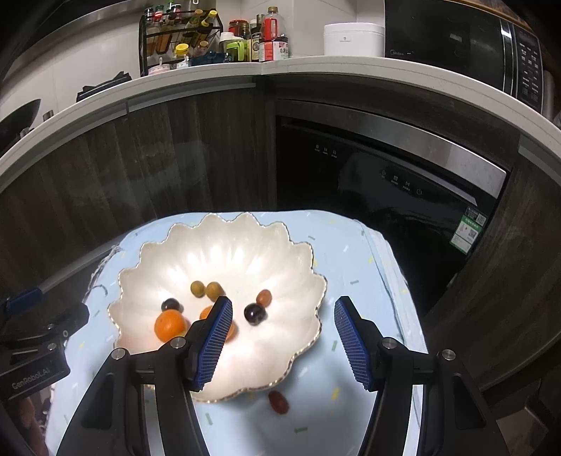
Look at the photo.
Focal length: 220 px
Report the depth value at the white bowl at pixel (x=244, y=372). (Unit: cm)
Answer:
20.2
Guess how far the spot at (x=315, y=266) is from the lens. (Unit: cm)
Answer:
34.7
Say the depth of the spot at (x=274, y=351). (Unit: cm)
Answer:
22.3
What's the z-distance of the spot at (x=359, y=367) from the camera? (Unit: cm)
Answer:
6.9
